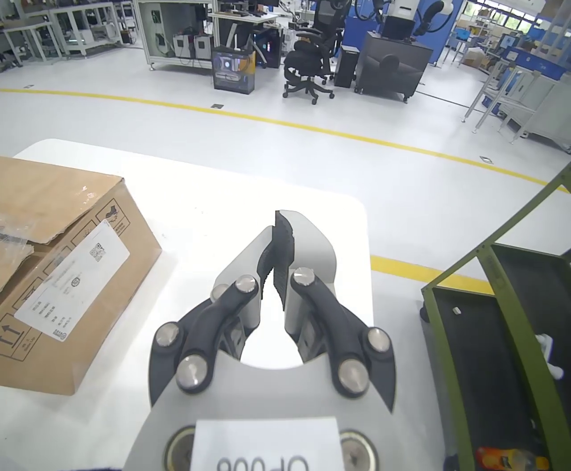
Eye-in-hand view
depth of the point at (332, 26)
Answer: Seen from the camera, the point at (332, 26) lies at a depth of 2.32m.
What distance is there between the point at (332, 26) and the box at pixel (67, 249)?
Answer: Between the point at (332, 26) and the box at pixel (67, 249), the distance is 3.20m.
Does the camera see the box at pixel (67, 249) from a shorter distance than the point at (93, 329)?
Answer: yes
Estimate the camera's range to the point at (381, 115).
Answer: The estimated depth of the point at (381, 115) from the camera is 2.54m.
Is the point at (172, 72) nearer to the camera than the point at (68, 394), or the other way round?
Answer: When the point at (68, 394) and the point at (172, 72) are compared by distance to the camera, the closer is the point at (68, 394).
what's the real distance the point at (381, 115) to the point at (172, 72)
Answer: Measured point to point, the point at (381, 115) and the point at (172, 72) are 2.86m apart.
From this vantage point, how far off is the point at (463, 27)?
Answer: The depth of the point at (463, 27) is 4.42m.
